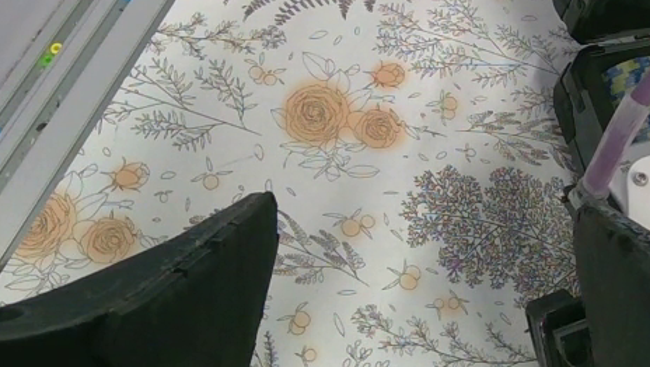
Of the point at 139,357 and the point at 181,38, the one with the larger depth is the point at 181,38.
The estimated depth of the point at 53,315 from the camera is 0.082 m.
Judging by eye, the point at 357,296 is 0.366 m from the camera.
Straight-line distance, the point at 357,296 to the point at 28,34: 0.296 m.
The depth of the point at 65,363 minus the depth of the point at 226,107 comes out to -0.327 m.
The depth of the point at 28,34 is 0.453 m.
